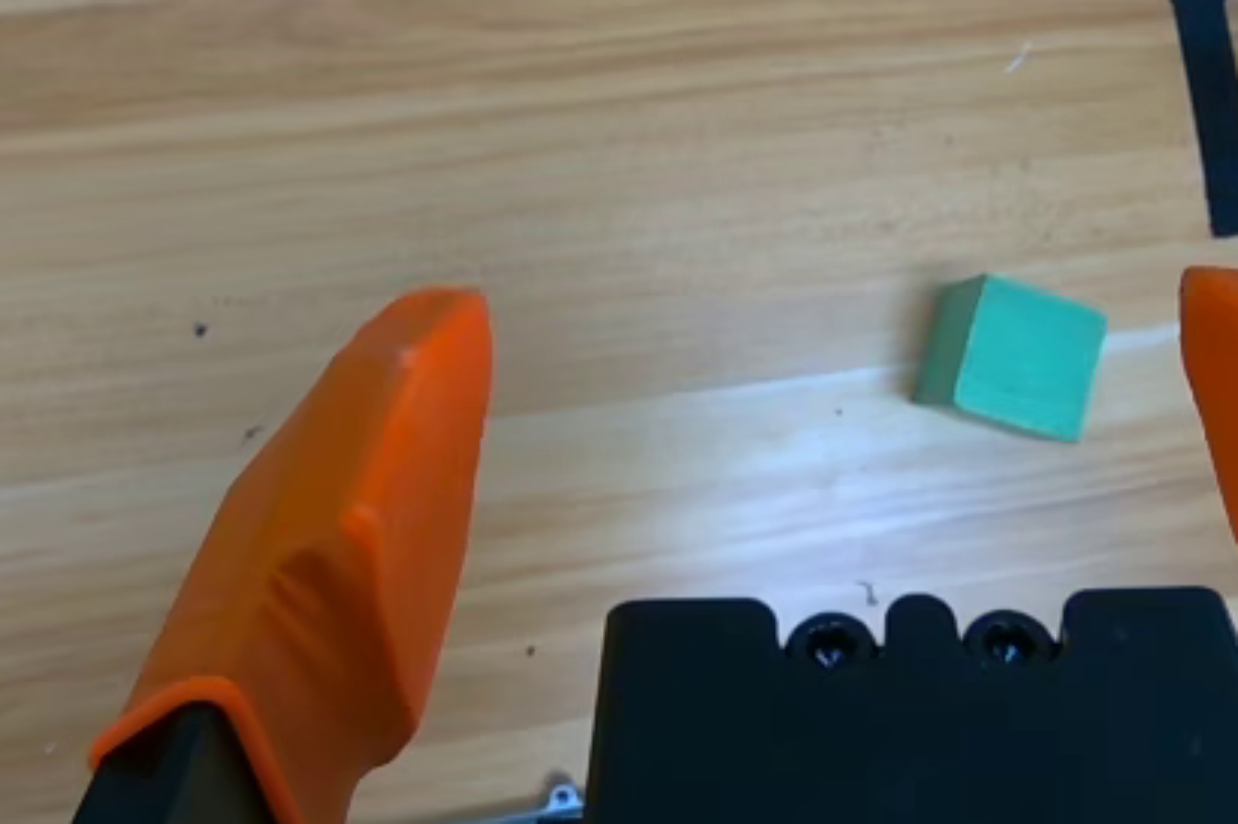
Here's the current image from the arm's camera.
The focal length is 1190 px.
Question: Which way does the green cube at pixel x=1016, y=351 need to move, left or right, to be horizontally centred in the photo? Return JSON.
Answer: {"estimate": "left"}

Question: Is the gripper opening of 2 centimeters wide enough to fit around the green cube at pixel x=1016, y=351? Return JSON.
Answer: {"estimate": false}

